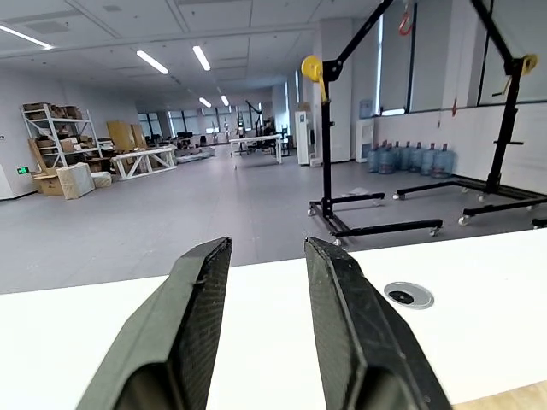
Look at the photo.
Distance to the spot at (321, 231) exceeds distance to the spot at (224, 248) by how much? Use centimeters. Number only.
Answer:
215.6
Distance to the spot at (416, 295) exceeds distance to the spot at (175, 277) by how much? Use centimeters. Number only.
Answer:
23.7
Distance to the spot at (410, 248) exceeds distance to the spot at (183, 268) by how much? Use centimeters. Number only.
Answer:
32.4
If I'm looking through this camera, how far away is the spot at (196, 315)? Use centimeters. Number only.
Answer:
6.1
